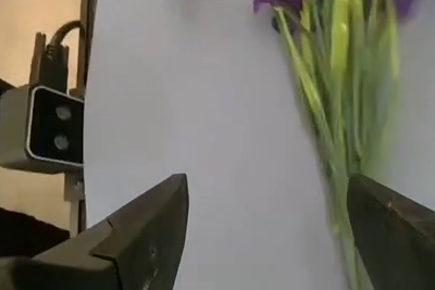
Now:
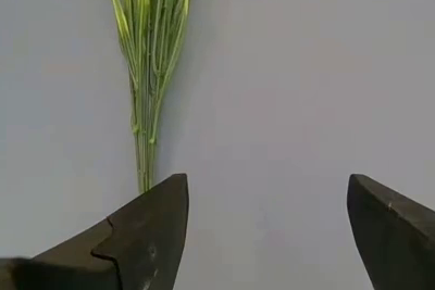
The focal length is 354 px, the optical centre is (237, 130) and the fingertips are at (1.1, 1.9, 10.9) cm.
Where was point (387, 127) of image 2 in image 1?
out of view
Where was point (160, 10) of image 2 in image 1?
[359, 74]
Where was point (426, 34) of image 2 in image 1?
out of view
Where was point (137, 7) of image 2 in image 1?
[330, 72]
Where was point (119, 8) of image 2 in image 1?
[306, 77]
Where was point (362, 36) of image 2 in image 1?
out of view
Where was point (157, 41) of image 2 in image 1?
[359, 113]
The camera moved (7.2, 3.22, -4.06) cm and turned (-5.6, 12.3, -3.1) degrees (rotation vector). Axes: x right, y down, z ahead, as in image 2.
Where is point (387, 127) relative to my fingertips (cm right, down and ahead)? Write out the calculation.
In image 1: out of view, so can't triangulate
Depth by eye ≈ 20.9 cm
Right of the camera = (x − centre x) × depth ÷ focal length = (387 − 237) × 20.9 ÷ 354 = 8.9 cm
Down from the camera = (y − centre y) × depth ÷ focal length = (127 − 130) × 20.9 ÷ 354 = -0.2 cm
From the fingertips = (right, down, depth) − fingertips = (8.9, -0.2, 20.9) − (1.1, 1.9, 10.9) = (7.8, -2.1, 10.0) cm
If I closed now, would that point be between the fingertips? no
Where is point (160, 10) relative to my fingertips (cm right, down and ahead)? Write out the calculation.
In image 1: (359, 74)
Lens distortion: small
With the camera's turn undone = (359, 74) rotated by (5.6, -12.3, 3.1) degrees = (284, 46)
Disparity in x = 284 − 160 = 124 px
Pixels from centre = 284 − 237 = 47 px
Depth = (focal length × move right − pixels from centre × move ahead) ÷ disparity = (354 × 7.2 − 47 × (-4.06)) ÷ 124 = (2548.8 − (-190.82)) ÷ 124 = 2739.62 ÷ 124 = 22.1 cm
Right of the camera = (x − centre x) × depth ÷ focal length = (160 − 237) × 22.1 ÷ 354 = -4.8 cm
Down from the camera = (y − centre y) × depth ÷ focal length = (10 − 130) × 22.1 ÷ 354 = -7.5 cm
From the fingertips = (right, down, depth) − fingertips = (-4.8, -7.5, 22.1) − (1.1, 1.9, 10.9) = (-5.9, -9.4, 11.2) cm
If I closed now, would that point be between the fingertips? no
